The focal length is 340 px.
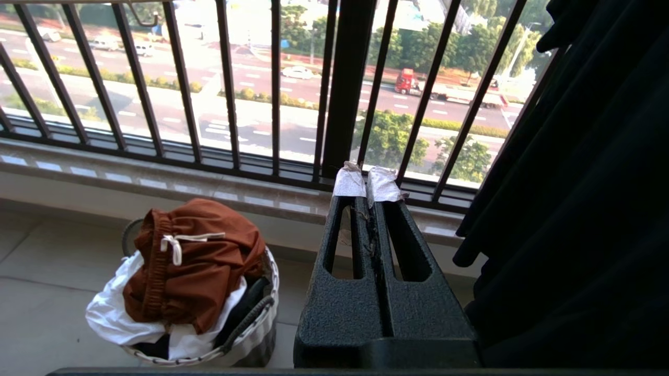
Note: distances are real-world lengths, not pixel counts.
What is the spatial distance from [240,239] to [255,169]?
0.351 metres

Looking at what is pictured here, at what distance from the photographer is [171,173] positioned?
1.115 meters

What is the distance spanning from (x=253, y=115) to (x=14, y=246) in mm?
974

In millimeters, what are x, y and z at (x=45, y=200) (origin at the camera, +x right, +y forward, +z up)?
(-1049, 1199, -48)

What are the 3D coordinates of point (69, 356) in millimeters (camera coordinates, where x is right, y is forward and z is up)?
(-759, 942, -477)

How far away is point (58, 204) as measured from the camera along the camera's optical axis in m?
1.205

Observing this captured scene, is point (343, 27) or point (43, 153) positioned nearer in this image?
point (343, 27)

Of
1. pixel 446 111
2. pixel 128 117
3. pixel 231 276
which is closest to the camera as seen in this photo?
pixel 231 276

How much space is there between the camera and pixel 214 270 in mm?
708

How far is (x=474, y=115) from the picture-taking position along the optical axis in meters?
0.872

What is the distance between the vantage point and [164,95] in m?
0.980

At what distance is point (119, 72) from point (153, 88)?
0.093 m

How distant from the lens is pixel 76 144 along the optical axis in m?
1.087

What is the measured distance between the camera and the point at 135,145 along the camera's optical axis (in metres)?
1.104

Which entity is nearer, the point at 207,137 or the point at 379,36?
the point at 379,36

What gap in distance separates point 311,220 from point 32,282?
0.928 meters

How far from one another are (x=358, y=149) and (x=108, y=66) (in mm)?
740

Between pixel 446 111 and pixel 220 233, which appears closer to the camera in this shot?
pixel 220 233

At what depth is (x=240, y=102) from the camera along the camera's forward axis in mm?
965

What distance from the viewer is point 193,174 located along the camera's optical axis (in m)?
1.125

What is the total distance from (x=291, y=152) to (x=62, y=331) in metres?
0.862

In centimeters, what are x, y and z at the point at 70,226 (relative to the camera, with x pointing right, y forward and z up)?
(-98.8, 123.5, -14.5)

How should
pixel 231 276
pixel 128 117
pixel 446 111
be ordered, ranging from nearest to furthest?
pixel 231 276 → pixel 446 111 → pixel 128 117
